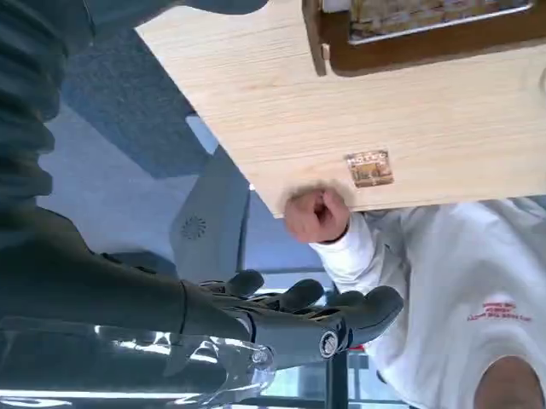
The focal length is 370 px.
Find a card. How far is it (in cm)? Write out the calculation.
Location: (368, 169)
Endpoints: (349, 172), (390, 165)
Size in the image = √((390 − 349)² + (172 − 165)²) = 42 px
Physical size ≈ 5.5 cm
Distance = focal length × physical size / size in the image = 370 × 5.5 / 42 = 48.5 cm
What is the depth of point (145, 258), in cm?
315.5
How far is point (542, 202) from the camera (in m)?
0.849
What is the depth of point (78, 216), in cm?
239.8
